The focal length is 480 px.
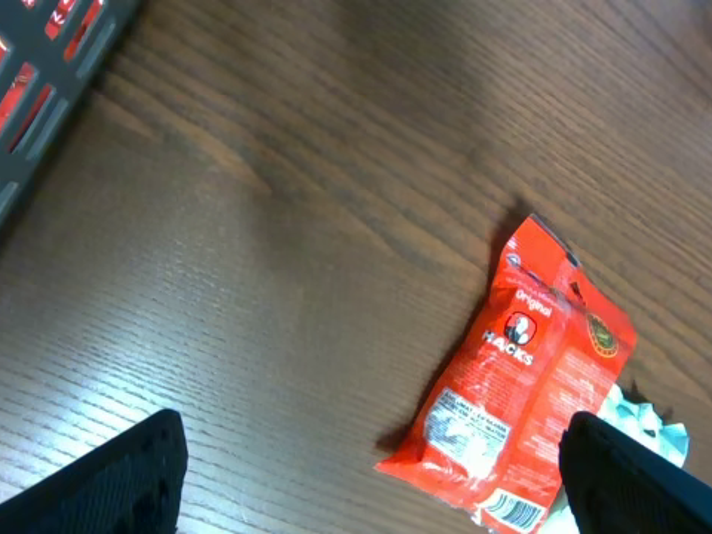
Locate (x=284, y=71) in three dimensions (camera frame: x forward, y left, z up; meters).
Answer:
(0.255, 0.038, 0.103)

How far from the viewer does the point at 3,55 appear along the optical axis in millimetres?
123

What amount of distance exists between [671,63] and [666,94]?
21mm

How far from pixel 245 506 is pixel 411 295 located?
0.146 metres

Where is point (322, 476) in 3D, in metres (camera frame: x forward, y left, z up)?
(0.269, 0.018, -0.117)

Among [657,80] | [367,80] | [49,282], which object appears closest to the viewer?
[49,282]

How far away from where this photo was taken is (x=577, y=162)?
30.1 centimetres

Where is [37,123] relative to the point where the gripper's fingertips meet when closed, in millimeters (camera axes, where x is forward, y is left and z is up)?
(73, 112, 83)

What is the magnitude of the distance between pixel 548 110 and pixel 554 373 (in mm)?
159

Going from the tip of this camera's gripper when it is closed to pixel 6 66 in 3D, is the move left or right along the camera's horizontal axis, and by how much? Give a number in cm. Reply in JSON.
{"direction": "left", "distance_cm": 9.3}

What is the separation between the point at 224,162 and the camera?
0.820 ft

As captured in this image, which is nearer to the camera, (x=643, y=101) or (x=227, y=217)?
(x=227, y=217)

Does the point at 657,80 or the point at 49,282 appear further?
the point at 657,80

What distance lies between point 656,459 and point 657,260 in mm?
297

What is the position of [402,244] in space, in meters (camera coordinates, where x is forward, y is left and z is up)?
(0.275, -0.027, 0.013)

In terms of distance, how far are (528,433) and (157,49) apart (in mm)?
278

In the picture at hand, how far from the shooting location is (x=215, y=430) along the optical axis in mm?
254

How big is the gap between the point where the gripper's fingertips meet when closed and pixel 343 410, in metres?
0.181

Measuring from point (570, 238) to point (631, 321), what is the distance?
0.243 feet

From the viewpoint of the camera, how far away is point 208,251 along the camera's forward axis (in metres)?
0.250

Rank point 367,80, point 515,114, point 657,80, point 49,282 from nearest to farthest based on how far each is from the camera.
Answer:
point 49,282 → point 367,80 → point 515,114 → point 657,80

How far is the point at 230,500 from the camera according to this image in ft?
0.844

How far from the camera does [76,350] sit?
237mm

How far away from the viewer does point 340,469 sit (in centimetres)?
27.1

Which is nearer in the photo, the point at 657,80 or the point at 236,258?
the point at 236,258

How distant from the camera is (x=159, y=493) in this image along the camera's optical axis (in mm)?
88

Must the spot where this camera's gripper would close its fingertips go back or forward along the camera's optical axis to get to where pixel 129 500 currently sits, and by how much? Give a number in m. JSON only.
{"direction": "back", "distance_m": 0.018}
